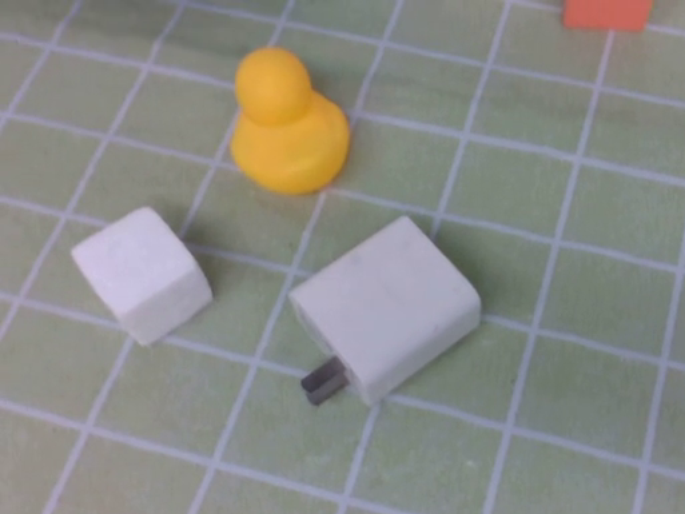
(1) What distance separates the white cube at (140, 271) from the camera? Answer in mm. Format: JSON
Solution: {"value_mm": 294}
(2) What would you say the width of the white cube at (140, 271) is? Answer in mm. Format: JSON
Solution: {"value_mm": 35}
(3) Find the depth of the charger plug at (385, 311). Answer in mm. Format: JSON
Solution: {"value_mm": 285}
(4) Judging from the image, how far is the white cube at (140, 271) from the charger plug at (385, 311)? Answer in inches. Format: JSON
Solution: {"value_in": 3.6}
